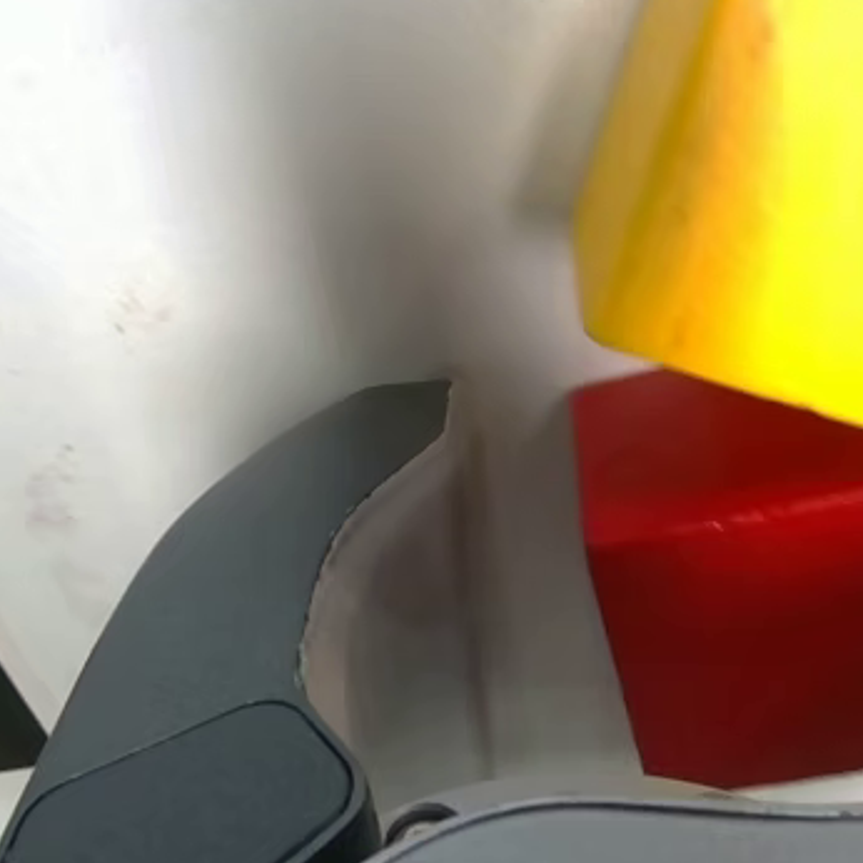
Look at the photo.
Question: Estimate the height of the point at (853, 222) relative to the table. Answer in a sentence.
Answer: It's 4.0 cm up.

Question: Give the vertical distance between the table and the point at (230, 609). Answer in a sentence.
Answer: Its height is 5.9 cm.

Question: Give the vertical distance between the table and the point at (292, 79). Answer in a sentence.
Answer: It's 0.0 cm up.

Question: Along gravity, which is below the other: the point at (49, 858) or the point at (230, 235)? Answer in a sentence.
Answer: It's the point at (230, 235).

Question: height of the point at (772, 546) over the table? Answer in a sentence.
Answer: Its height is 3.8 cm.

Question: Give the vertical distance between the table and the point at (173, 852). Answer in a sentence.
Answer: It's 8.3 cm up.

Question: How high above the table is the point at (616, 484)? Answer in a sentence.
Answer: Its height is 2.6 cm.

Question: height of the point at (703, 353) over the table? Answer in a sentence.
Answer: Its height is 4.0 cm.

